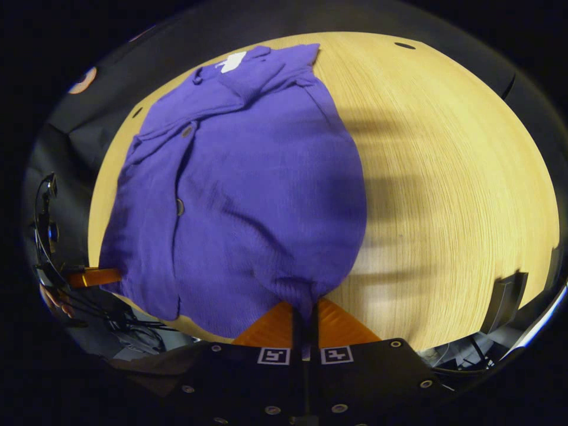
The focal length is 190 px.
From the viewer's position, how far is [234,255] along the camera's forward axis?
0.161 meters

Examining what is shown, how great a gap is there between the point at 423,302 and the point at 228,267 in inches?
6.95

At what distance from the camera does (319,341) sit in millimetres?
78

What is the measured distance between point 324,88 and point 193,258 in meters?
0.265

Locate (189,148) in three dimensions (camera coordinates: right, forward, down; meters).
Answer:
(-0.124, 0.212, -0.094)

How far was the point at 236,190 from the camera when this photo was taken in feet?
0.578

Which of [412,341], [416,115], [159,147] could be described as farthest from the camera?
[159,147]

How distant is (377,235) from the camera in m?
0.137

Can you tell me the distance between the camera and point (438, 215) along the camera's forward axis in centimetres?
12.3

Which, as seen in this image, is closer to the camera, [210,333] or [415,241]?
[415,241]

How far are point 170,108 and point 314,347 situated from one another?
0.436m

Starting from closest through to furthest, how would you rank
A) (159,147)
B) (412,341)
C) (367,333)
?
(367,333), (412,341), (159,147)

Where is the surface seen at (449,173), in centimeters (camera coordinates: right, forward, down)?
(15.5, 12.6, -4.5)

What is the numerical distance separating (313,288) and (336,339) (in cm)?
5.9

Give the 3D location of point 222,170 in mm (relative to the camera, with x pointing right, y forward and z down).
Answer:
(-64, 187, -50)

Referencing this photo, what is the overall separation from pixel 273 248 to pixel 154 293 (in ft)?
0.602

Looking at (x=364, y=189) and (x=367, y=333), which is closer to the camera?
(x=367, y=333)

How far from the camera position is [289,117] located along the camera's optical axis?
0.598 feet

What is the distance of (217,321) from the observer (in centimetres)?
14.7

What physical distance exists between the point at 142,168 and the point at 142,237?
0.132 metres

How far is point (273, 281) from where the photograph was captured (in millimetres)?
141

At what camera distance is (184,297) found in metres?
0.165

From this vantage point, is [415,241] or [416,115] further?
[416,115]
